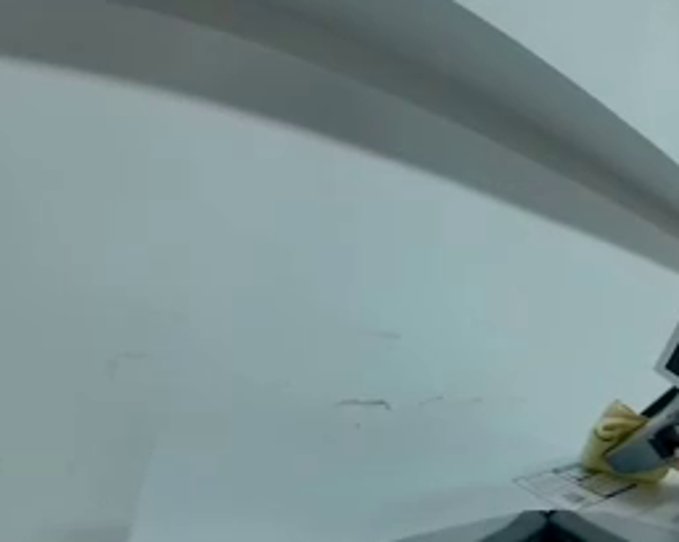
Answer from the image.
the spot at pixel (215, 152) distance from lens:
530 millimetres.
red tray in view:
0.
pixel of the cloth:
(606, 434)
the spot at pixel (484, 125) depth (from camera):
637 millimetres.
